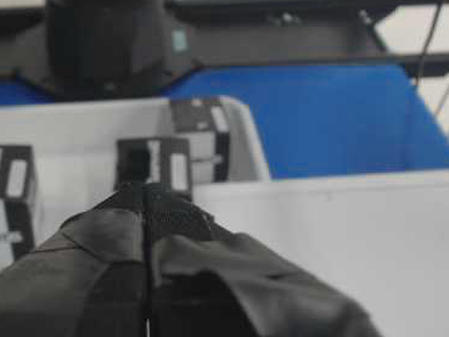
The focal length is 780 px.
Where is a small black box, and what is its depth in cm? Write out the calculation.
Position in the image: (160, 161)
Edge pixels: (117, 169), (190, 169)
Apparent span = 190 - 117 = 73 px
Actual span ≈ 4.3 cm
Distance = focal length × actual span / apparent span = 780 × 4.3 / 73 = 45.9 cm
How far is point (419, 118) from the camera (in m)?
0.731
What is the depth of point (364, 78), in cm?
79.4
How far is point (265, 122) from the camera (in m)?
0.729
